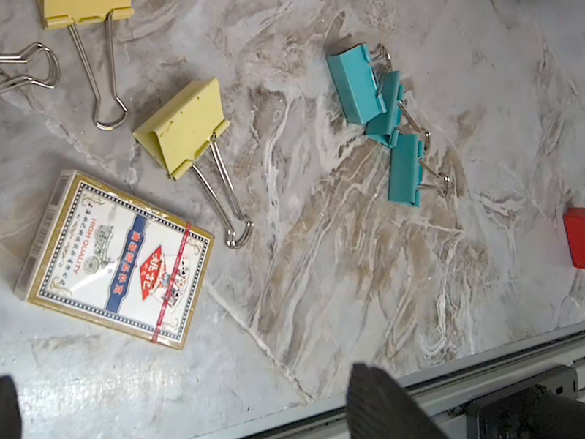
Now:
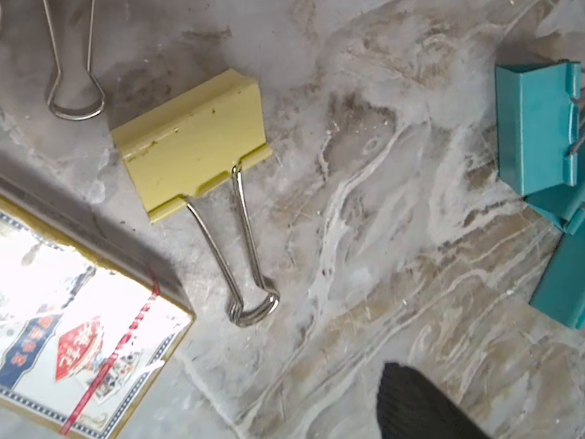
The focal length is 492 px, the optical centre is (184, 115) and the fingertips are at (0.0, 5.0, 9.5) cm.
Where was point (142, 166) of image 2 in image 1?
[167, 139]
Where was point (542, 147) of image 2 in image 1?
[363, 94]
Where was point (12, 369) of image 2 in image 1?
[115, 298]
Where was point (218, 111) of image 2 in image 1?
[200, 98]
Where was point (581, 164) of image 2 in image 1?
[385, 99]
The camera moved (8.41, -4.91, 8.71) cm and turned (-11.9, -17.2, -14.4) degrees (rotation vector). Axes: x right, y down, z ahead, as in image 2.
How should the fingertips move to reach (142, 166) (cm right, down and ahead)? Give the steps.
Same point in image 1: (167, 139)
Lens distortion: small
Corrected for the turn = (167, 139) rotated by (11.9, 17.2, 14.4) degrees = (325, 50)
Disparity in x = 325 − 142 = 183 px
Pixels from centre = 325 − 184 = 141 px
Depth = (focal length × move right − pixels from centre × move ahead) ÷ disparity = (492 × 8.41 − 141 × 8.71) ÷ 183 = (4137.72 − 1228.11) ÷ 183 = 2909.61 ÷ 183 = 15.9 cm
Right of the camera ≈ -1.3 cm
Down from the camera ≈ 1.5 cm
From the fingertips = (right, down, depth) − fingertips = (-1.3, 1.5, 15.9) − (0.0, 5.0, 9.5) = (-1.3, -3.5, 6.4) cm
Between the fingers? no
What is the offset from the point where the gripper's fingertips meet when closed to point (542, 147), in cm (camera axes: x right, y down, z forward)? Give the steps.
Same point in image 1: (363, 94)
Lens distortion: small
Corrected for the turn = (363, 94) rotated by (11.9, 17.2, 14.4) degrees = (577, 53)
Disparity in y = 53 − 147 = -94 px
Pixels from centre = 53 − 115 = -62 px
Depth = (focal length × move down − pixels from centre × move ahead) ÷ disparity = (492 × (-4.91) − (-62) × 8.71) ÷ (-94) = (-2415.72 − (-540.02)) ÷ (-94) = -1875.7 ÷ (-94) = 20.0 cm
Right of the camera = (x − centre x) × depth ÷ focal length = (542 − 184) × 20.0 ÷ 492 = 14.6 cm
Down from the camera = (y − centre y) × depth ÷ focal length = (147 − 115) × 20.0 ÷ 492 = 1.3 cm
From the fingertips = (right, down, depth) − fingertips = (14.6, 1.3, 20.0) − (0.0, 5.0, 9.5) = (14.6, -3.7, 10.5) cm
Between the fingers? no
